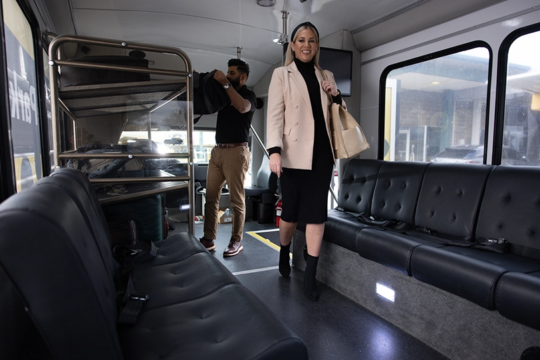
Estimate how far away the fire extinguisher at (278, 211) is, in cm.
434.8
